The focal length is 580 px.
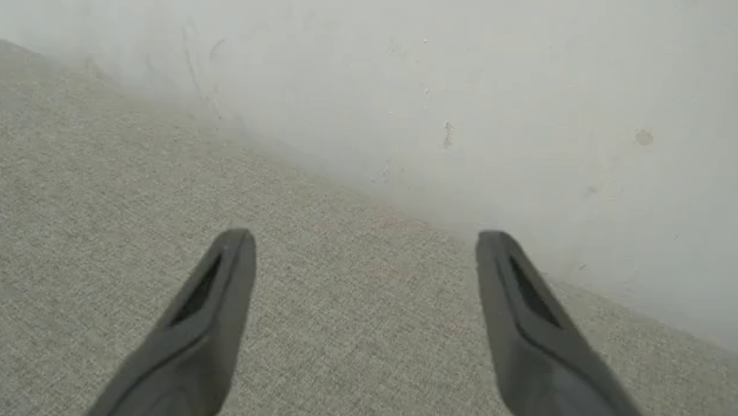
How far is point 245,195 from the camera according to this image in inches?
12.83

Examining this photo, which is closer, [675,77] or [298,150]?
[675,77]

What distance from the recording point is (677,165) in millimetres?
337

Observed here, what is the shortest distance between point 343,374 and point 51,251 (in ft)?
0.471

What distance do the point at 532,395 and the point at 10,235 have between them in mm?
264

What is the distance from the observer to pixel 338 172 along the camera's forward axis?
19.42 inches

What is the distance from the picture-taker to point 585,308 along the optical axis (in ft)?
0.941

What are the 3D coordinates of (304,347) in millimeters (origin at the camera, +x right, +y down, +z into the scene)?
(-26, 55, 237)

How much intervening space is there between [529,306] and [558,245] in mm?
336

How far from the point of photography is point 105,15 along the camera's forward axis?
1.857ft

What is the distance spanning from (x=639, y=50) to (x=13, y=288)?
0.328 m

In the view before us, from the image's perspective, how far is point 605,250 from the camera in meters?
0.391

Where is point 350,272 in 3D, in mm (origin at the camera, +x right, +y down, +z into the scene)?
(-9, 31, 281)

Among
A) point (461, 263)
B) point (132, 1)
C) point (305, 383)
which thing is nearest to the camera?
point (305, 383)

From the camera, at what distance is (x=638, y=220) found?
0.367m

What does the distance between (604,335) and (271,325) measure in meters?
0.151

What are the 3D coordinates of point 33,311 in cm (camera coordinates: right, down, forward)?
(-13.4, 4.1, 23.3)

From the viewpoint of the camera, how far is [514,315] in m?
0.087

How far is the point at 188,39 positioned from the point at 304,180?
0.807ft

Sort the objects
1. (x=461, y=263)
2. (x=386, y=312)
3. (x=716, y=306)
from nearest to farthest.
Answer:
(x=386, y=312) < (x=461, y=263) < (x=716, y=306)

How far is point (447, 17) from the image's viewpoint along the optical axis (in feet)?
1.212

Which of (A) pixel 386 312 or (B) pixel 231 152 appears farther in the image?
(B) pixel 231 152

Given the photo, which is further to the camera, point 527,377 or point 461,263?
point 461,263
